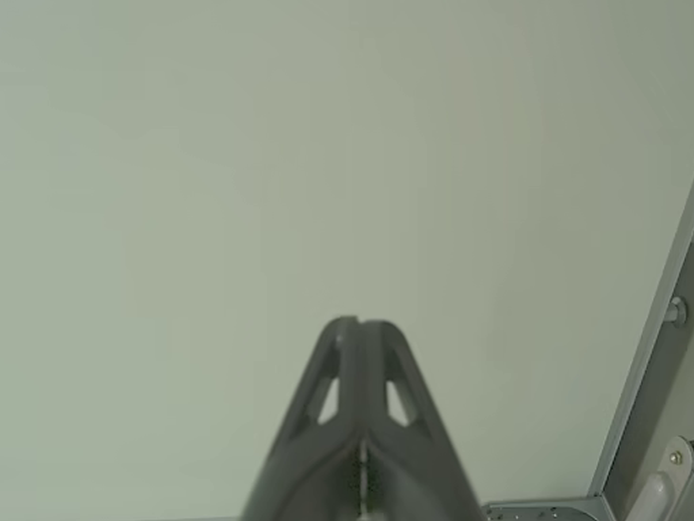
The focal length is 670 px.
sensor-to-surface at (286, 91) distance (m): 0.600
which farther the surface at (530, 114) or the surface at (229, 414): surface at (229, 414)
front-most of the surface at (71, 84), the surface at (100, 394): surface at (71, 84)
the surface at (662, 56) observed depth (m): 0.607
the surface at (228, 185) z-depth (m): 0.639
Distance (the surface at (71, 84), the surface at (662, 56)) (m): 0.526
measured distance the surface at (530, 114) to the surface at (286, 91) (m): 0.228
